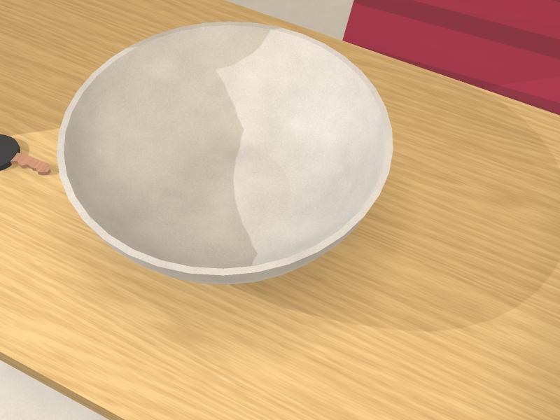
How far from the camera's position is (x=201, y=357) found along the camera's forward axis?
0.291m

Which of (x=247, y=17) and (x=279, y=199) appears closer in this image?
(x=279, y=199)

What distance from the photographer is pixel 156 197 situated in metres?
0.334

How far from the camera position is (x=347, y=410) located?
278 millimetres

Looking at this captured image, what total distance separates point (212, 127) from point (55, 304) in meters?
0.122

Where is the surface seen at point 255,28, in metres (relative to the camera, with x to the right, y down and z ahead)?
(-0.012, -0.093, 0.342)

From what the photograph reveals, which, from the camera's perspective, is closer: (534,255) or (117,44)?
(534,255)

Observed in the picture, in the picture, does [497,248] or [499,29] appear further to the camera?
[499,29]

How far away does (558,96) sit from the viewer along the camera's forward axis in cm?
40.9

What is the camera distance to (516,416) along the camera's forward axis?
0.911ft

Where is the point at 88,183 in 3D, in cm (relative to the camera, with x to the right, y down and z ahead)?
(-8.7, -1.2, 30.6)

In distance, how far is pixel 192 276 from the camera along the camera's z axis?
26.2 centimetres

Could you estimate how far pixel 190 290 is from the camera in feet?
1.015

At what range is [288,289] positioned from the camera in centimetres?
31.0

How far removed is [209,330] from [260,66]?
14.3cm

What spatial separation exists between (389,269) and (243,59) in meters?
0.134

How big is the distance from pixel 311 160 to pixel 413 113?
0.073m
